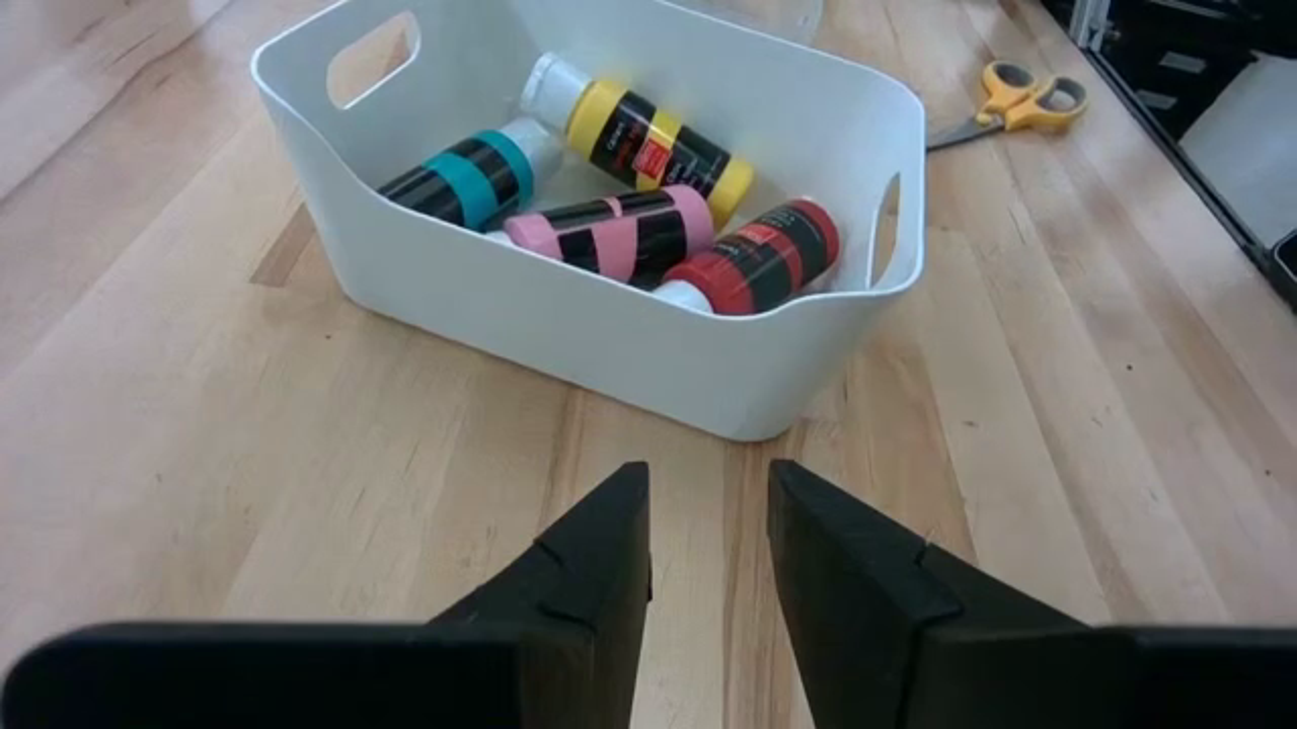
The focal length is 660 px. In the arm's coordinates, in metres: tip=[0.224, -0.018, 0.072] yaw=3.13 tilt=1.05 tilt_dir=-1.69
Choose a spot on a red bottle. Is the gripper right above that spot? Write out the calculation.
Red bottle: at (767, 260)
Where the gripper would land: (633, 648)
Offset right in the image ~ 0.040 m
Offset up in the image ~ 0.123 m
Image right, in the arm's axes = (cos(yaw), sin(yaw)) = (cos(3.13), sin(3.13)) = (-1.000, 0.012)
Image up, in the arm's axes = (-sin(yaw), cos(yaw)) = (-0.012, -1.000)
Move = offset right * image right + offset up * image up = 0.040 * (-1.000, 0.012) + 0.123 * (-0.012, -1.000) = (-0.041, -0.123) m
Goal = tip + move = (0.224, -0.018) + (-0.041, -0.123) = (0.183, -0.141) m
Distance to move = sqrt((-0.041)**2 + (-0.123)**2) = 0.130 m
Lined up (within 0.02 m)? 0.130 >= 0.02, so no
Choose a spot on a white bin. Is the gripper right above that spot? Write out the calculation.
White bin: at (803, 112)
Where the gripper would land: (633, 648)
Offset right in the image ~ 0.056 m
Offset up in the image ~ 0.192 m
Image right, in the arm's axes = (cos(yaw), sin(yaw)) = (cos(3.13), sin(3.13)) = (-1.000, 0.012)
Image up, in the arm's axes = (-sin(yaw), cos(yaw)) = (-0.012, -1.000)
Move = offset right * image right + offset up * image up = 0.056 * (-1.000, 0.012) + 0.192 * (-0.012, -1.000) = (-0.058, -0.191) m
Goal = tip + move = (0.224, -0.018) + (-0.058, -0.191) = (0.166, -0.209) m
Distance to move = sqrt((-0.058)**2 + (-0.191)**2) = 0.200 m
Lined up (within 0.02 m)? 0.200 >= 0.02, so no
